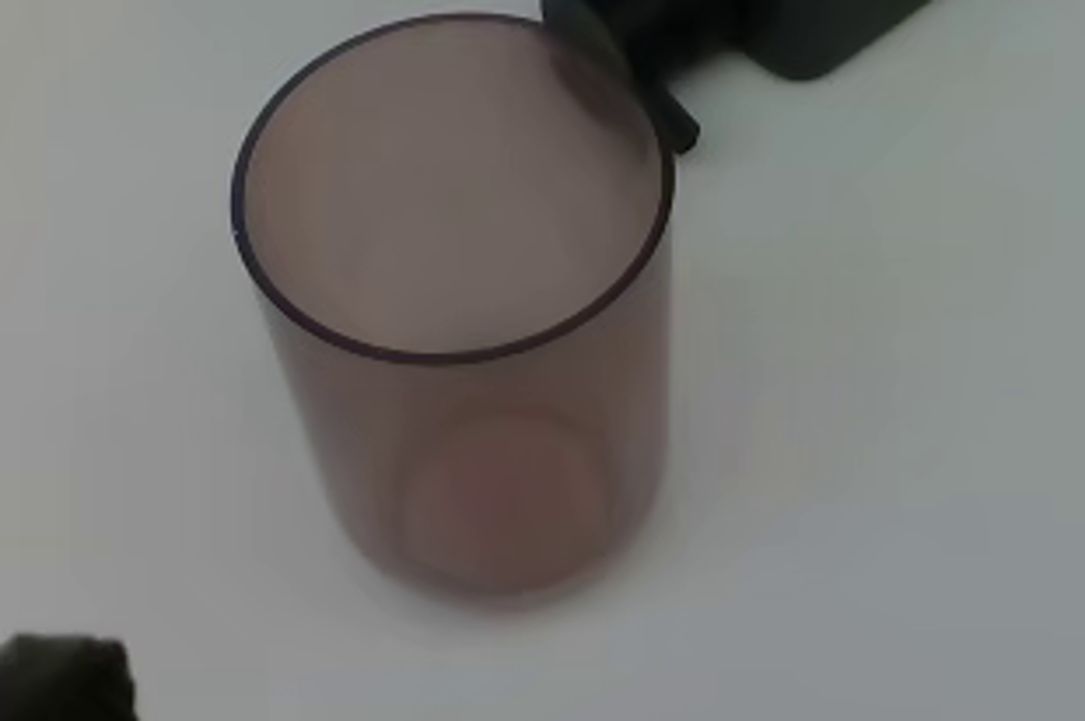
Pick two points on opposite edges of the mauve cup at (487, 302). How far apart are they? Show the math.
Actual span ~ 6.3 cm
Opposite edges: (289, 375), (668, 237)
Span in the image = sqrt((668 - 289)**2 + (375 - 237)**2) = 403 px
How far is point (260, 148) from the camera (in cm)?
33.7
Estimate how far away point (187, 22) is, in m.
0.48
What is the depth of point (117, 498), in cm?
40.7
